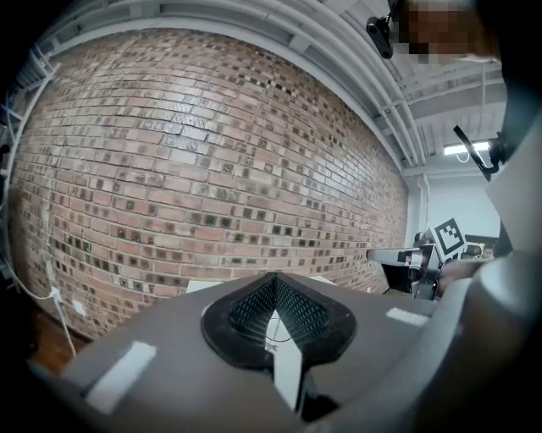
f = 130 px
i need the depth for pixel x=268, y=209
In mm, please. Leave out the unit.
634
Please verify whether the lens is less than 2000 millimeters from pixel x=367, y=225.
yes
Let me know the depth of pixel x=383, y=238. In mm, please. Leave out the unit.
1352
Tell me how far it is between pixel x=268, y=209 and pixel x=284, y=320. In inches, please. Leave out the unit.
22.0
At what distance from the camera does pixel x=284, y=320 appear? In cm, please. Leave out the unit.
8.7
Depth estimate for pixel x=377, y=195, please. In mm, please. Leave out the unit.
1198
